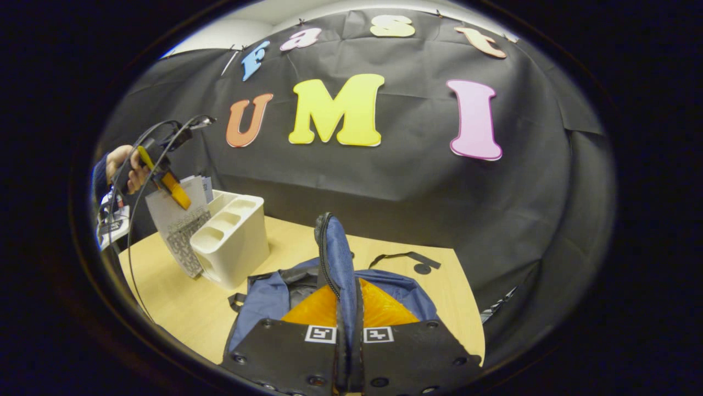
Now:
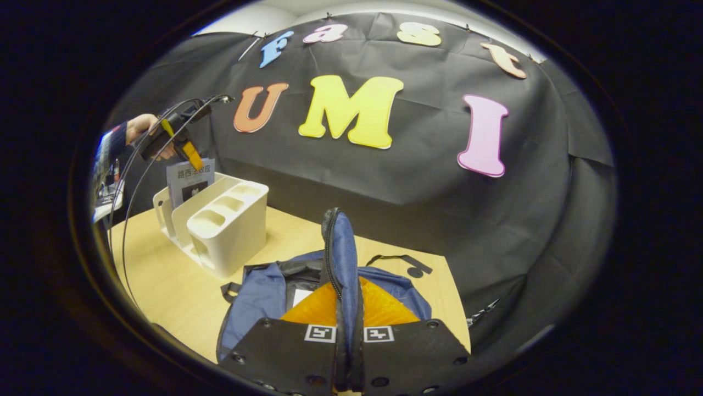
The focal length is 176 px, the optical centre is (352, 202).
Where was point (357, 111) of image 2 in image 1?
[342, 112]
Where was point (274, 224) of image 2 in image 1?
[277, 234]
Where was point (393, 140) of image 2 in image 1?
[382, 136]
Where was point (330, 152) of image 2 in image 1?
[322, 156]
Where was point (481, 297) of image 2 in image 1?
[498, 287]
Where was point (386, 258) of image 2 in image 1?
[391, 257]
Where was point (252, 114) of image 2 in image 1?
[243, 128]
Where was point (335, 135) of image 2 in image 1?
[324, 139]
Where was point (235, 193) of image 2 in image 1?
[232, 208]
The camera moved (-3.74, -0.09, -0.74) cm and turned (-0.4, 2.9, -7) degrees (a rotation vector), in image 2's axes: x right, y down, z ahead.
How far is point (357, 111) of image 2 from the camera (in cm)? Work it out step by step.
Same point in image 1: (342, 112)
Lens distortion: too large to triangulate
Depth by eye ≈ 56.3 cm
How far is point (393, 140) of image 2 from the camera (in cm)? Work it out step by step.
Same point in image 1: (382, 136)
Lens distortion: too large to triangulate
Depth by eye ≈ 55.0 cm
